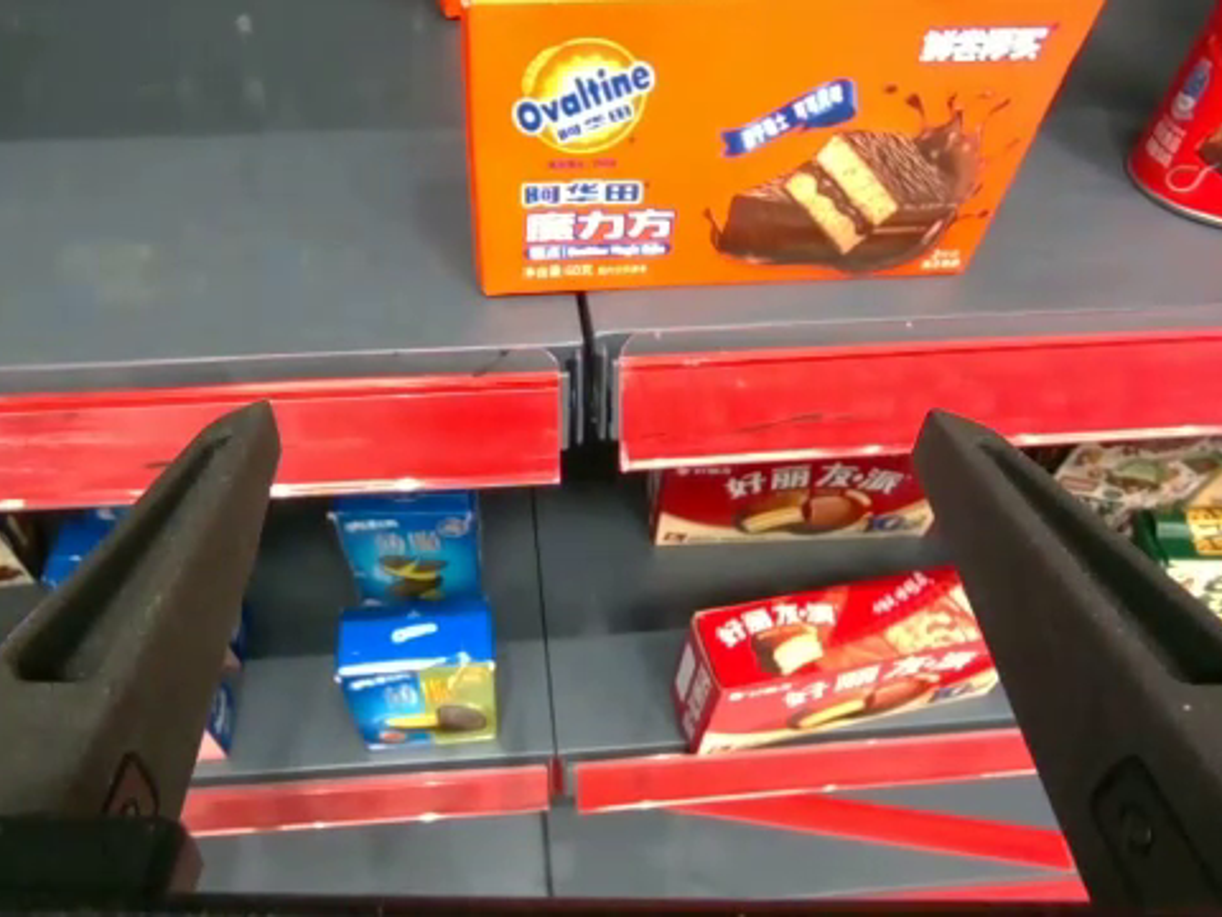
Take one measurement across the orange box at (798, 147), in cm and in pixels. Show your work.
Physical span ≈ 17.5 cm
Endpoints: (469, 147), (1027, 147)
Apparent span = 1027 - 469 = 558 px
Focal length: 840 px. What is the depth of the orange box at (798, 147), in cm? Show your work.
Depth = focal length × physical span / apparent span = 840 × 17.5 / 558 = 26.3 cm
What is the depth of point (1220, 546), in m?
0.51
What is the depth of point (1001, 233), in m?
0.32
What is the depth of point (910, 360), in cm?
29.3
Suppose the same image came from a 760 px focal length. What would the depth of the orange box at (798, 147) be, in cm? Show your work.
Depth = focal length × physical span / apparent span = 760 × 17.5 / 558 = 23.8 cm
